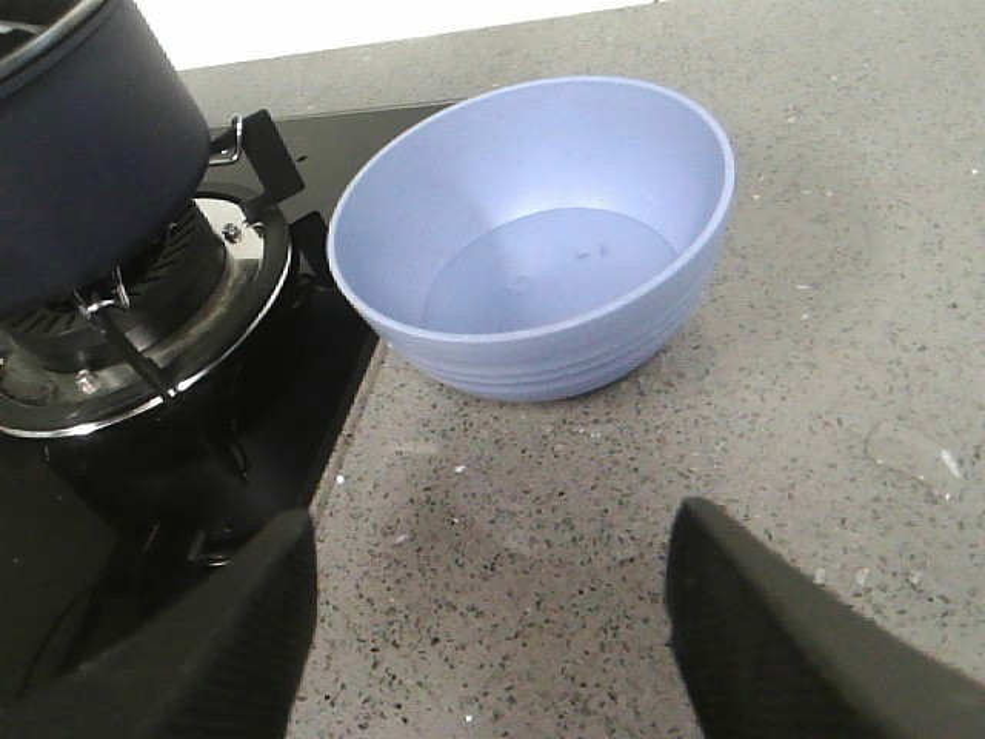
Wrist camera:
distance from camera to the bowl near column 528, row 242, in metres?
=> 0.35 m
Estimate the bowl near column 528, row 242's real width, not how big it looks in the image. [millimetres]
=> 141 mm
